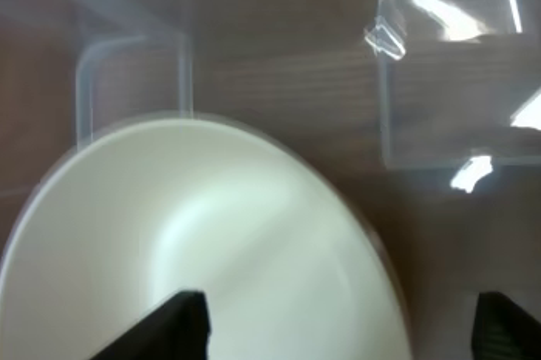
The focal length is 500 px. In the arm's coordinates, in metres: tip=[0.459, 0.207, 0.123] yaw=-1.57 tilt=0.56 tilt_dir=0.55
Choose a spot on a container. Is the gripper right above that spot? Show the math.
Container: at (476, 23)
Where the gripper would land: (426, 230)
Offset right in the picture ≈ 0.022 m
Offset up in the picture ≈ 0.087 m
Picture right, in the arm's axes = (cos(yaw), sin(yaw)) = (cos(-1.57), sin(-1.57)) = (0.001, -1.000)
Picture up, in the arm's axes = (-sin(yaw), cos(yaw)) = (1.000, 0.001)
Move = offset right · picture right + offset up · picture up = 0.022 · (0.001, -1.000) + 0.087 · (1.000, 0.001) = (0.087, -0.022) m
Target = tip + move = (0.459, 0.207) + (0.087, -0.022) = (0.546, 0.185) m
Distance to move = √(0.087² + (-0.022)²) = 0.090 m
Lined up (within 0.02 m)? 0.090 ≥ 0.02, so no
